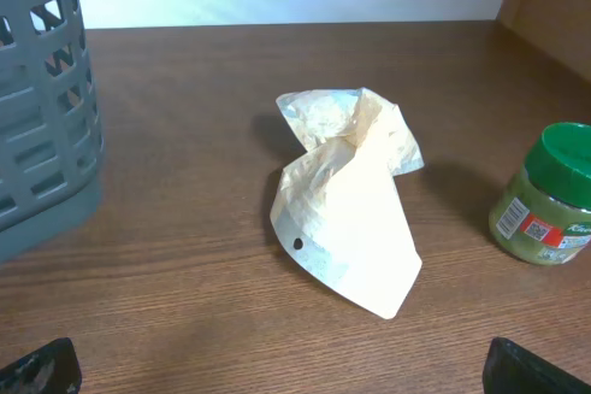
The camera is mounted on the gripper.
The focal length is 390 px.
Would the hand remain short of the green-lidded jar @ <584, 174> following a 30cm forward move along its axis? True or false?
false
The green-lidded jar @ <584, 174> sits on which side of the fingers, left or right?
right
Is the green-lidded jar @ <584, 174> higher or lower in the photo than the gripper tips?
higher
